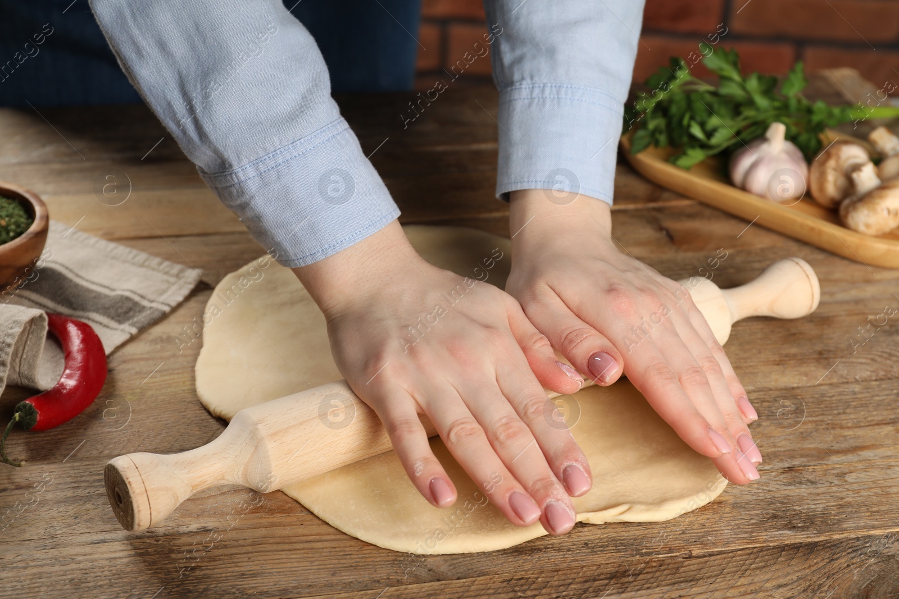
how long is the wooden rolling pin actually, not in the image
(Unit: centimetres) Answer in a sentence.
The object referred to as the wooden rolling pin is roughly 33.7 centimeters long.

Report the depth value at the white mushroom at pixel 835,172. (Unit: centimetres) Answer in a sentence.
Seen from the camera, the white mushroom at pixel 835,172 lies at a depth of 68.6 centimeters.

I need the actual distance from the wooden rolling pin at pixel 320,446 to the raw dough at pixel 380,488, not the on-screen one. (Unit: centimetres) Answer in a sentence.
The Euclidean distance from the wooden rolling pin at pixel 320,446 to the raw dough at pixel 380,488 measures 4.0 centimeters.

